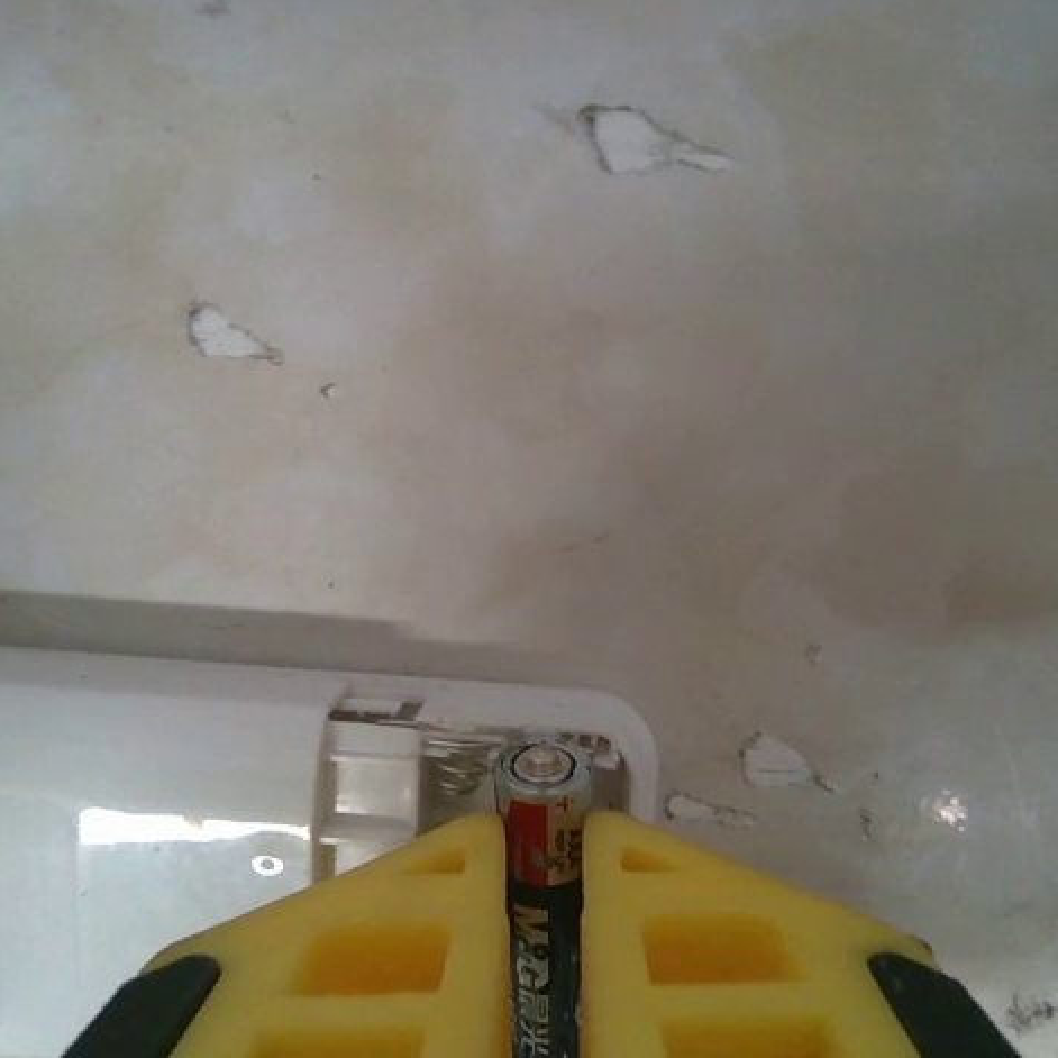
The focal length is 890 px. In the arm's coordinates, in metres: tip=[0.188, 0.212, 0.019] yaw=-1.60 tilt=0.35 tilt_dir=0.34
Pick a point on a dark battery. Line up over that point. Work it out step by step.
Dark battery: at (540, 865)
Spot straight below the gripper: (557, 804)
Error right in the image ≈ 0.000 m
Error up in the image ≈ 0.002 m
Image right, in the arm's axes = (cos(yaw), sin(yaw)) = (cos(-1.60), sin(-1.60)) = (-0.029, -1.000)
Image up, in the arm's axes = (-sin(yaw), cos(yaw)) = (1.000, -0.029)
Move = error right × image right + error up × image up = 0.000 × (-0.029, -1.000) + 0.002 × (1.000, -0.029) = (0.002, 0.000) m
New position = tip + move = (0.188, 0.212) + (0.002, 0.000) = (0.190, 0.212) m
Distance to move = √(0.002² + 0.000²) = 0.002 m
Lined up before the move (within 0.02 m)? 0.002 < 0.02, so yes
